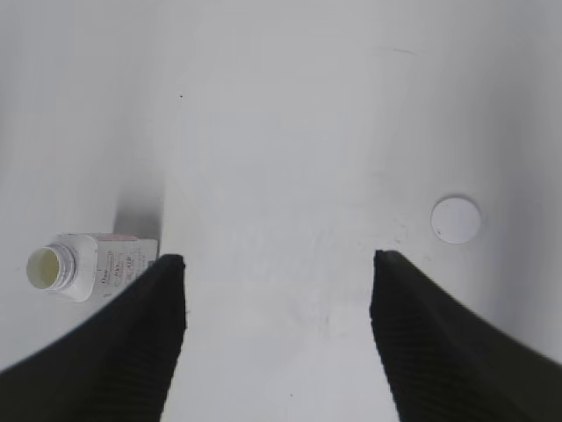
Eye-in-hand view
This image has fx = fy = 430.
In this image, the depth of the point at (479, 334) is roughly 7.9cm.
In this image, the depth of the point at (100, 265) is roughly 38.8cm.
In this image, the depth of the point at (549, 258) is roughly 35.2cm.
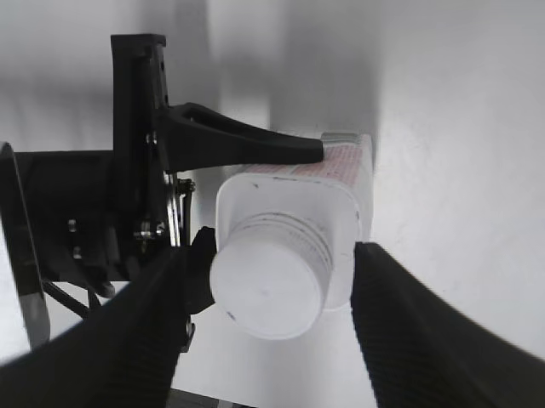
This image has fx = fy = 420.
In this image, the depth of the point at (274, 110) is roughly 24.7cm.
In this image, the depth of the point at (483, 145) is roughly 21.9cm.
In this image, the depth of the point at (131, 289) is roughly 9.1cm.
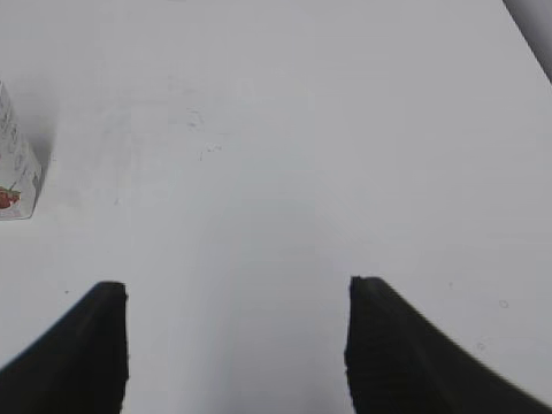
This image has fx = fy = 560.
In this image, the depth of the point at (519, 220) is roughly 44.4cm.
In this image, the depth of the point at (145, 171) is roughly 45.0cm.
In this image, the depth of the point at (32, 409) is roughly 7.2cm.
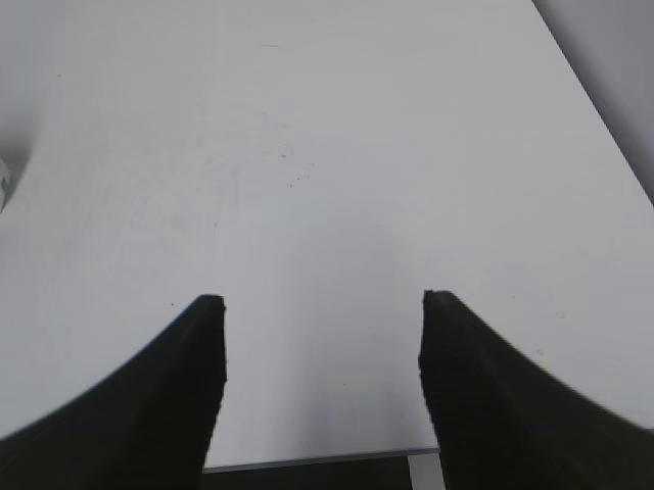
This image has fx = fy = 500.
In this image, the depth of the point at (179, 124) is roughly 51.4cm.
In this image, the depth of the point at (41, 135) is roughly 50.1cm.
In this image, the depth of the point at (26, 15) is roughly 62.5cm.
